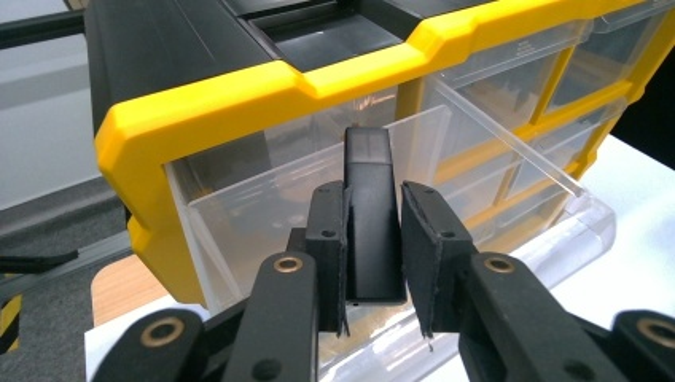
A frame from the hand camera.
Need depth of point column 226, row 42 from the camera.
14.0 centimeters.
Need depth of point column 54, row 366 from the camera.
97.2 centimeters.
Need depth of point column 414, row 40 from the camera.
15.0 centimeters.
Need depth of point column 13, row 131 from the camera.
110.5 centimeters.
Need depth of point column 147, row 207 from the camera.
12.3 centimeters.
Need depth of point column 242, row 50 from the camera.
13.5 centimeters.
